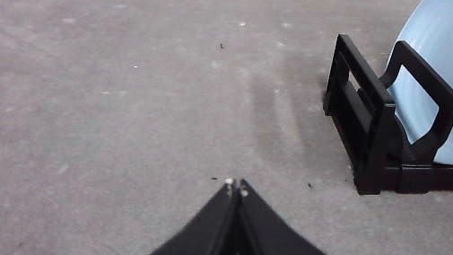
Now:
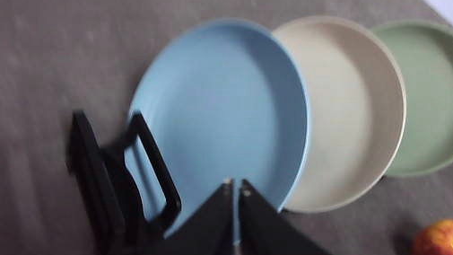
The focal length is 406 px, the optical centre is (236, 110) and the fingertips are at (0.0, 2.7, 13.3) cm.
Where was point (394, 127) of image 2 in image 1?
out of view
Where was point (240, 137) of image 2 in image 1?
out of view
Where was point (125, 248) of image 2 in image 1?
[387, 163]
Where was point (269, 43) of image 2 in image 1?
out of view
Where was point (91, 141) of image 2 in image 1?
[357, 54]
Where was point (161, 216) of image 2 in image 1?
[432, 130]
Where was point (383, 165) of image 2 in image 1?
out of view
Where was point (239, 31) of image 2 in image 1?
out of view
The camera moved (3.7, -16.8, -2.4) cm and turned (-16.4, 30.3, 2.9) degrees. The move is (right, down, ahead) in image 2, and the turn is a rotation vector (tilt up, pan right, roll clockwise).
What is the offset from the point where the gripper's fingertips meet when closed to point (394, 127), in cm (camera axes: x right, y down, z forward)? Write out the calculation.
Same point in image 1: out of view, so can't triangulate
Depth ~ 35.9 cm
Right of the camera = (x - centre x) * depth / focal length = (394 - 236) * 35.9 / 406 = 14.0 cm
Down from the camera = (y - centre y) * depth / focal length = (127 - 110) * 35.9 / 406 = 1.5 cm
Offset = (right, down, depth) - fingertips = (14.0, 1.5, 35.9) - (0.0, 2.7, 13.3) = (14.0, -1.2, 22.6) cm
Would closing now pinch that exact spot? no
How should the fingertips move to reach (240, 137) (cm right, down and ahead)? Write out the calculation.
Same point in image 1: out of view, so can't triangulate
Depth ~ 36.8 cm
Right of the camera = (x - centre x) * depth / focal length = (240 - 236) * 36.8 / 406 = 0.4 cm
Down from the camera = (y - centre y) * depth / focal length = (137 - 110) * 36.8 / 406 = 2.4 cm
Offset = (right, down, depth) - fingertips = (0.4, 2.4, 36.8) - (0.0, 2.7, 13.3) = (0.4, -0.3, 23.5) cm
Would closing now pinch that exact spot? no
